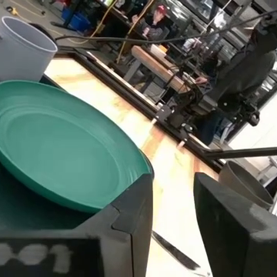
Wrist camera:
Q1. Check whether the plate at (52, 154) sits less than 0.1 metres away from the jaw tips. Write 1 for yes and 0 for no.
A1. 0

